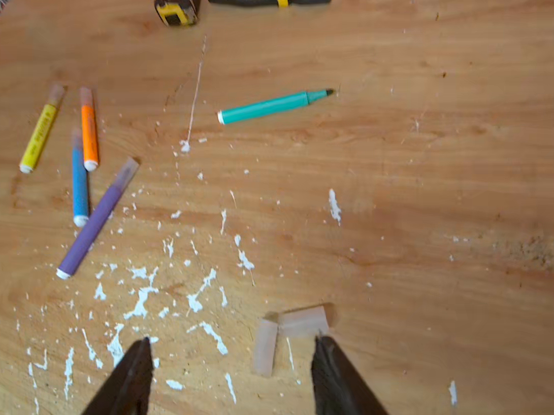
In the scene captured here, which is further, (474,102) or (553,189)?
(474,102)

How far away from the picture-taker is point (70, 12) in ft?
1.80

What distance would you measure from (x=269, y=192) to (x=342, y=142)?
83 mm

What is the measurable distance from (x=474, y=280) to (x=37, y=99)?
1.907 ft

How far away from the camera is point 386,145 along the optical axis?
1.053ft

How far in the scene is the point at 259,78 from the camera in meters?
0.39

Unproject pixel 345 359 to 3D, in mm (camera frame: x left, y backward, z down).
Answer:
(-15, -90, 33)

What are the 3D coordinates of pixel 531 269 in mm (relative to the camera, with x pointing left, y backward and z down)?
(-171, -266, 37)

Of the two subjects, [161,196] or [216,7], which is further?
[216,7]

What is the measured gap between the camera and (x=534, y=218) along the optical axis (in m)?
0.28

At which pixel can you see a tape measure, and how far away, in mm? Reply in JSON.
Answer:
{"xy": [176, 4], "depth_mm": 429}

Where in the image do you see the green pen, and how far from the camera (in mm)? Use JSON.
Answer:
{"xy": [273, 107], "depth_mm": 355}

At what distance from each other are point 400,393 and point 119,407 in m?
0.23

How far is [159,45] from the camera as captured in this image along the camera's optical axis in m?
0.45

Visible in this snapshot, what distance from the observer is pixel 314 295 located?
28.6cm

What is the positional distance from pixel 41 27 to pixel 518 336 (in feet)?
2.53

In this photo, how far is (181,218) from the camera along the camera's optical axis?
1.106 feet

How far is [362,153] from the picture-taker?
1.061 feet

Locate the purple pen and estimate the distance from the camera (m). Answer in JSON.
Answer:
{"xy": [97, 218], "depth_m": 0.348}
